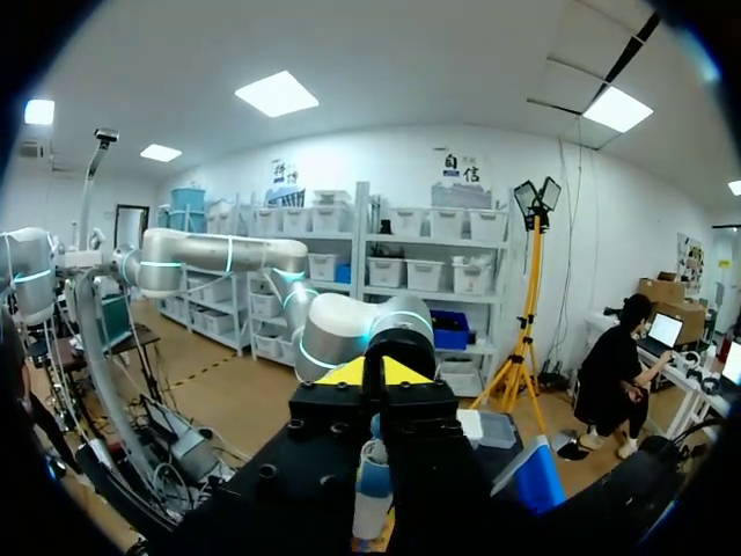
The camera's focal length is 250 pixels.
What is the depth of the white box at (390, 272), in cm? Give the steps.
Physical size ≈ 26.6 cm
Endpoints: (370, 271), (403, 273)
Apparent size = sqrt((403 - 370)^2 + (273 - 271)^2) = 33 px
Distance from the camera = focal length * physical size / apparent size = 250 * 26.6 / 33 = 201.5 cm
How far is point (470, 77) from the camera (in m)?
1.32
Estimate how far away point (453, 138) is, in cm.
213.8
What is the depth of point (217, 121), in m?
1.94
